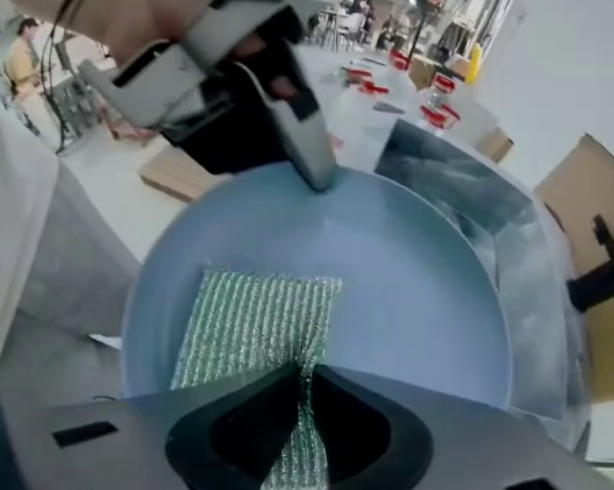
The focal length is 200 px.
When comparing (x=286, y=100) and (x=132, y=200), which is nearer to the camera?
(x=286, y=100)

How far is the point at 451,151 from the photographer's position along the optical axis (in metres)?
0.332

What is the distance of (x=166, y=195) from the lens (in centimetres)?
148.9

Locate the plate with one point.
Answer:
(424, 272)

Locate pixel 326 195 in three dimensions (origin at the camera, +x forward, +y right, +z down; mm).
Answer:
(165, 15, -40)

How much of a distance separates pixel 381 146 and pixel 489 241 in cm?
36.1

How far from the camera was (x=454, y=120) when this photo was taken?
687 millimetres

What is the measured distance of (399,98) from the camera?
84.7 centimetres

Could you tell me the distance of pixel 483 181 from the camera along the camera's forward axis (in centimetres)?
33.4

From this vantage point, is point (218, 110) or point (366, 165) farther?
point (366, 165)

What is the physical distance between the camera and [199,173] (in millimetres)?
1505

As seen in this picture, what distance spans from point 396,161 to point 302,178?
1.108 feet

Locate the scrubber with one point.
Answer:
(255, 321)

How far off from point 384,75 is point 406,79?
0.365ft

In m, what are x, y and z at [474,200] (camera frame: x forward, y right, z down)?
(0.373, 0.364, -0.102)

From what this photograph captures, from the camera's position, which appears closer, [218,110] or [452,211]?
[218,110]

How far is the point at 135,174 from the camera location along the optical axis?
155.2 centimetres

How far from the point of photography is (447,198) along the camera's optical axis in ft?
1.324

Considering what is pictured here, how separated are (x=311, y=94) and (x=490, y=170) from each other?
41.2 cm
